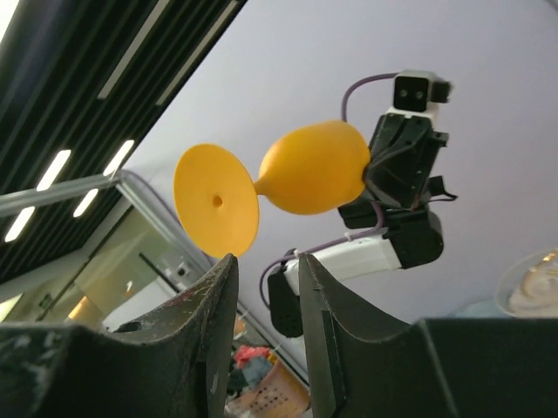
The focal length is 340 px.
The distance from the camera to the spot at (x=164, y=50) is 273.6 centimeters.
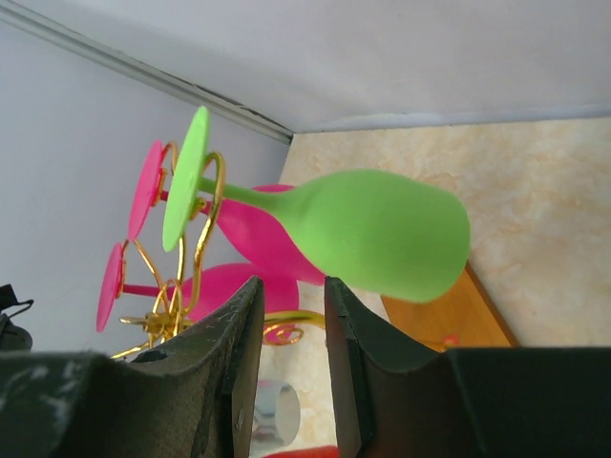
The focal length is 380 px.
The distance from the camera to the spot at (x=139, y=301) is 82.6 centimeters.
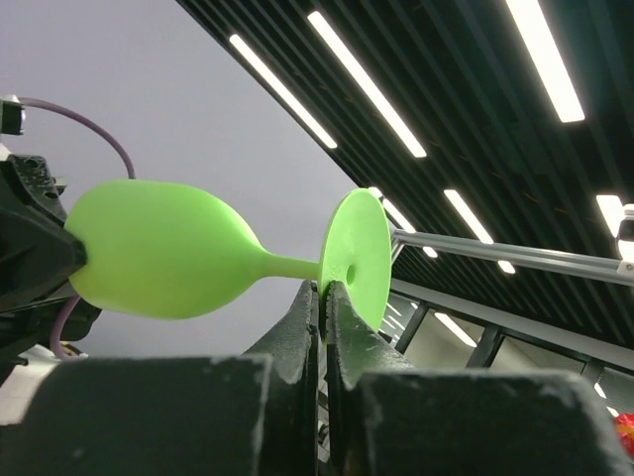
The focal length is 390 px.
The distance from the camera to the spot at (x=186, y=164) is 78.0 centimeters.
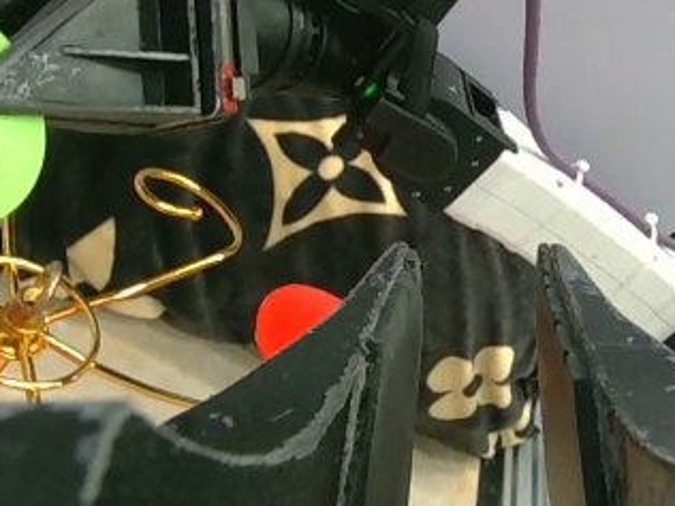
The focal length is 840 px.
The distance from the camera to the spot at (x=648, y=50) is 79.6 centimeters.
